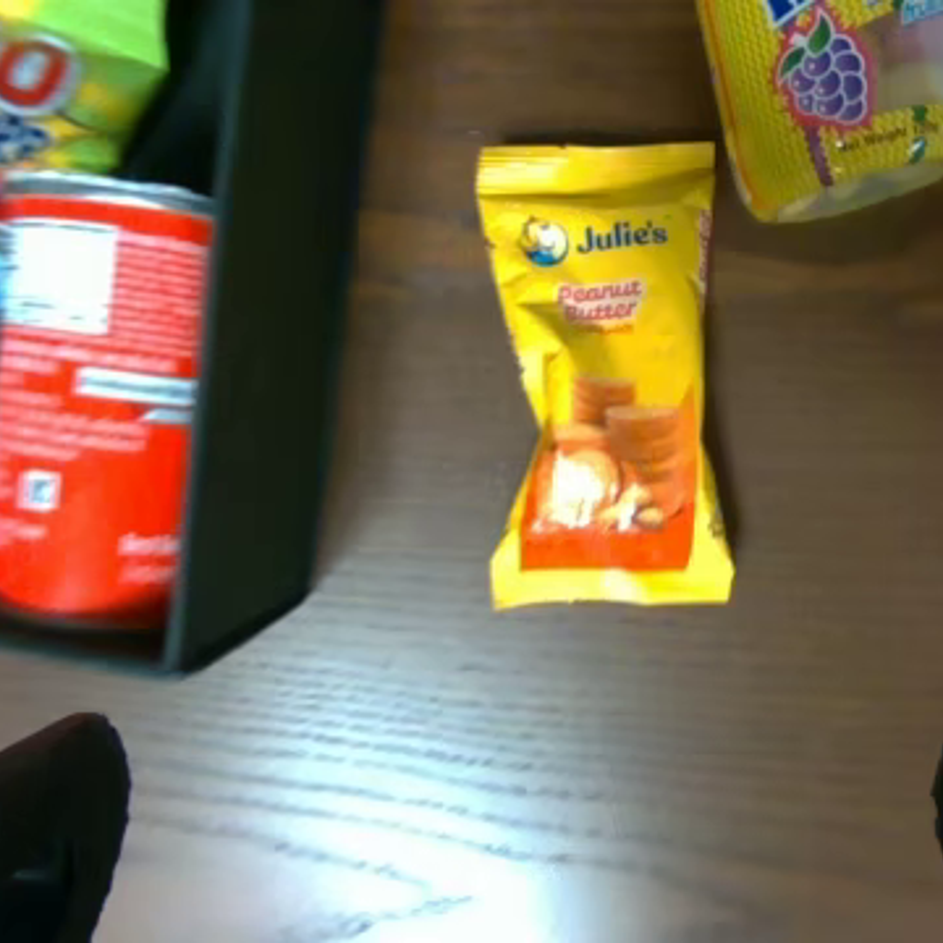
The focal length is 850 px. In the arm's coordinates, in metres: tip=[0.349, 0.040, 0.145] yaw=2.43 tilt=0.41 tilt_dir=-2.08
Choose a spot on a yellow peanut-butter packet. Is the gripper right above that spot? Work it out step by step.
Yellow peanut-butter packet: at (593, 210)
Going straight down, the gripper lands at: (564, 585)
Gap right in the picture ≈ 0.007 m
Gap up in the picture ≈ 0.099 m
Picture right, in the arm's axes = (cos(yaw), sin(yaw)) = (cos(2.43), sin(2.43)) = (-0.757, 0.653)
Picture up, in the arm's axes = (-sin(yaw), cos(yaw)) = (-0.653, -0.757)
Move = gap right × picture right + gap up × picture up = 0.007 × (-0.757, 0.653) + 0.099 × (-0.653, -0.757) = (-0.070, -0.070) m
Target = tip + move = (0.349, 0.040) + (-0.070, -0.070) = (0.279, -0.030) m
Length of the move = √((-0.070)² + (-0.070)²) = 0.099 m
Lined up (within 0.02 m)? 0.099 ≥ 0.02, so no
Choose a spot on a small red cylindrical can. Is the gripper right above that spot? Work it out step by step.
Small red cylindrical can: at (111, 237)
Going straight down, the gripper lands at: (564, 585)
Gap right in the picture ≈ -0.097 m
Gap up in the picture ≈ 0.082 m
Picture right, in the arm's axes = (cos(yaw), sin(yaw)) = (cos(2.43), sin(2.43)) = (-0.757, 0.653)
Picture up, in the arm's axes = (-sin(yaw), cos(yaw)) = (-0.653, -0.757)
Move = gap right × picture right + gap up × picture up = -0.097 × (-0.757, 0.653) + 0.082 × (-0.653, -0.757) = (0.020, -0.125) m
Target = tip + move = (0.349, 0.040) + (0.020, -0.125) = (0.369, -0.085) m
Length of the move = √(0.020² + (-0.125)²) = 0.127 m
Lined up (within 0.02 m)? 0.127 ≥ 0.02, so no
